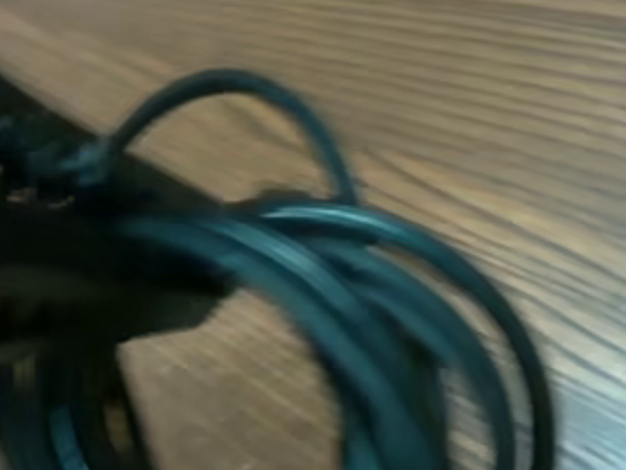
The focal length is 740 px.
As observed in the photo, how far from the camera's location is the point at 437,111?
303 millimetres

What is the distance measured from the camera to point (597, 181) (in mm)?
264

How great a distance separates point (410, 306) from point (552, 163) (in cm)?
18.6

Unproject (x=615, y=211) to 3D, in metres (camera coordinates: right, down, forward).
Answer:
(0.108, -0.008, 0.256)

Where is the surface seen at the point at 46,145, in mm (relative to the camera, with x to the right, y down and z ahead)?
(-35, -12, 100)

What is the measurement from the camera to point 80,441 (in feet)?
0.415

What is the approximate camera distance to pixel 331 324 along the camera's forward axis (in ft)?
0.336

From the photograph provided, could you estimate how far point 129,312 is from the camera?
113 millimetres

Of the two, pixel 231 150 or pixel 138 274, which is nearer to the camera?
pixel 138 274

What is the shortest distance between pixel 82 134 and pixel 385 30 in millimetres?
250

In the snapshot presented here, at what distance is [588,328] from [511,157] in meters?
0.075

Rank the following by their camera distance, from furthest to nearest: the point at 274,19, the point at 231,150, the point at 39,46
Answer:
the point at 39,46 > the point at 274,19 > the point at 231,150

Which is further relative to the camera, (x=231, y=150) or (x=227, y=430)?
(x=231, y=150)

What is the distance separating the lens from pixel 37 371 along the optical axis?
0.407 feet

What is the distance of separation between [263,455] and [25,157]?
18.5cm

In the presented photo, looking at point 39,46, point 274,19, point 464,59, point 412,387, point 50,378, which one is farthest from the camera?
point 39,46

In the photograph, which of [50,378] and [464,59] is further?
[464,59]

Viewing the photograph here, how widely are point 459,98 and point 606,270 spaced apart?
0.096 metres

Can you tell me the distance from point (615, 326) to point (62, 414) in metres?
0.182

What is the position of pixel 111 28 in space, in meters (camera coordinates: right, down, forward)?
(-0.105, -0.109, 0.399)

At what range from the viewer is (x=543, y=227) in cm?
26.3

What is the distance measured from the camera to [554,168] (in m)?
0.272

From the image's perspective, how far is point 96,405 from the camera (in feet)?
0.421
